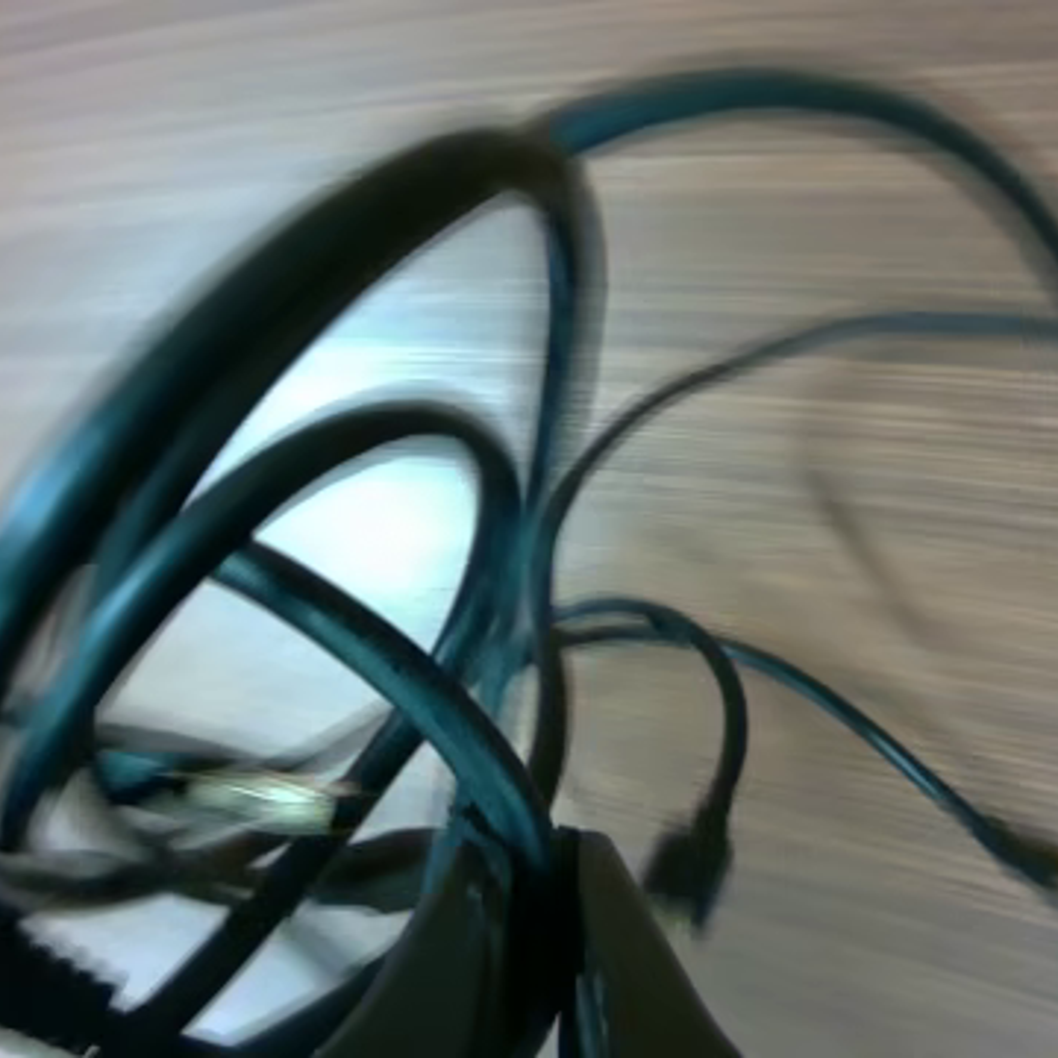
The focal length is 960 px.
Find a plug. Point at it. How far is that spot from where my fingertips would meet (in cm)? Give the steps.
Where the fingertips would meet: at (537, 877), depth ≈ 9.5 cm
Plug: at (683, 880), depth ≈ 29.1 cm
Forward = object depth - fingertip depth = 29.1 - 9.5 = 19.6 cm
Right of the fingertips ≈ 4.4 cm
Down from the fingertips ≈ 7.3 cm
Distance = √(forward² + right² + down²) = √(19.6² + 4.4² + 7.3²) = 21.4 cm
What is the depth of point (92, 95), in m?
0.410
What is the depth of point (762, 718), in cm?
28.8
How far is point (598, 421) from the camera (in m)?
0.315
